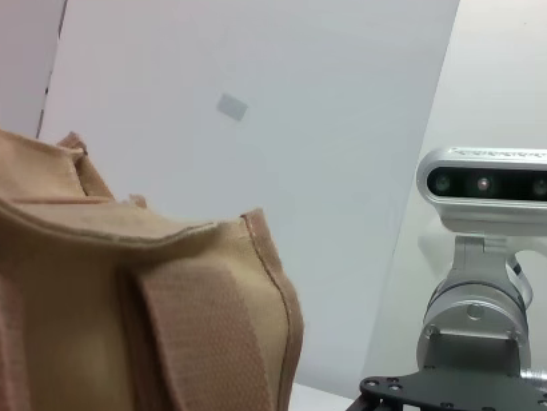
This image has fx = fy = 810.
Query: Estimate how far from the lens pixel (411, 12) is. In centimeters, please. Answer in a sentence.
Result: It's roughly 89.5 cm from the lens.
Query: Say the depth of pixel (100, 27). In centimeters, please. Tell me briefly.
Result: 88.0 cm.
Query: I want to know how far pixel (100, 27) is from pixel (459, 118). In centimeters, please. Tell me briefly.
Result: Estimated: 111.8 cm.
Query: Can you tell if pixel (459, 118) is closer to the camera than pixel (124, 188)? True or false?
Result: False.
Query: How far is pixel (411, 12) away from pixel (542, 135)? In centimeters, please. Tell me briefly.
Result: About 103.1 cm.
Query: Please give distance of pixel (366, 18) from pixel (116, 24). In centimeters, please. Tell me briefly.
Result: About 26.7 cm, straight-line.
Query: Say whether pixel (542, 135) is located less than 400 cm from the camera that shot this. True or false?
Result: True.
